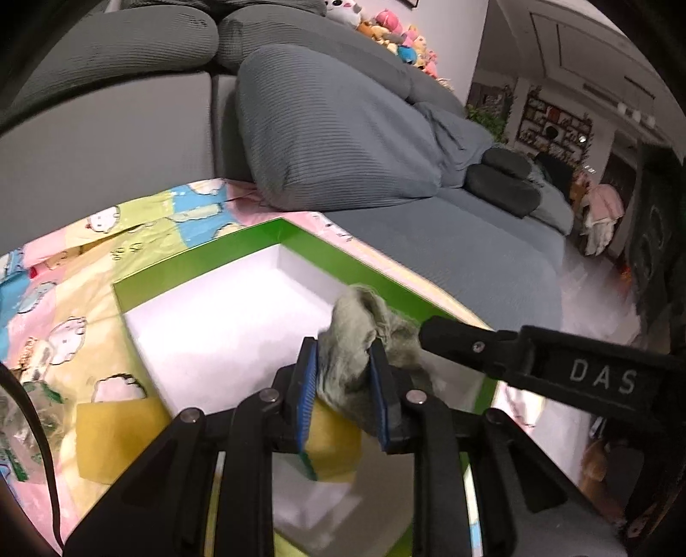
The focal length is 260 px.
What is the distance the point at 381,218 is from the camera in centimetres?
54.1

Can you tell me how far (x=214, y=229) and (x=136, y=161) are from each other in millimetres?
243

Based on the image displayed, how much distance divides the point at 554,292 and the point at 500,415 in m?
0.606

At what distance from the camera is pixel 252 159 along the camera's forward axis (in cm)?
39.8

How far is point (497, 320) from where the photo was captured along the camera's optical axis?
33.1cm

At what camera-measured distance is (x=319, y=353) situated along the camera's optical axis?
0.115 metres

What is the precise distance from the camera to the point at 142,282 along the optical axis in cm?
17.4

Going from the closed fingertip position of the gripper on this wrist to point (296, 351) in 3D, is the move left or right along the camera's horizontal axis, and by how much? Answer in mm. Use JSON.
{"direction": "left", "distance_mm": 44}

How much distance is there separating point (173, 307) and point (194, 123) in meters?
0.431

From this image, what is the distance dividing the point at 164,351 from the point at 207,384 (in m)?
0.057

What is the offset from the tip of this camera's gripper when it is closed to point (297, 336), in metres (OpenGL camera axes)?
(-0.046, -0.019, -0.117)

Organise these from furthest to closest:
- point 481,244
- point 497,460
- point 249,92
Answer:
point 481,244
point 249,92
point 497,460

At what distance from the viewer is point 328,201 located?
1.566 ft

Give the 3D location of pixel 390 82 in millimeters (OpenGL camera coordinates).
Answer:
(152, 666, -691)

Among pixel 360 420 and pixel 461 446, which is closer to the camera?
pixel 461 446

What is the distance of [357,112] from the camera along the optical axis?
1.460 ft

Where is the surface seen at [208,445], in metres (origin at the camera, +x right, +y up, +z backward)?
(-0.042, -0.051, -0.061)

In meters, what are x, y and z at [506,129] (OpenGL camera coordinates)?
(2.599, 2.435, -3.127)

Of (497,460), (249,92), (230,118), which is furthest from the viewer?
(230,118)

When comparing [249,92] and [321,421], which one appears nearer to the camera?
[321,421]

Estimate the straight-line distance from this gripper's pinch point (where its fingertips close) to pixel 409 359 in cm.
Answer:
3.5

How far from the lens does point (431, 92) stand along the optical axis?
0.871 metres

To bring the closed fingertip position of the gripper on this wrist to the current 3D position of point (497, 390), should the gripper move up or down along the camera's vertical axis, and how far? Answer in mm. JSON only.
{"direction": "down", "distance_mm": 40}

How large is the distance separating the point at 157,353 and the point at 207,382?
0.061 m

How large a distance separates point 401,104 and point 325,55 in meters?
0.271

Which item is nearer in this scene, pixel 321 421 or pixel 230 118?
pixel 321 421

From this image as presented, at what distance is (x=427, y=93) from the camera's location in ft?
2.786
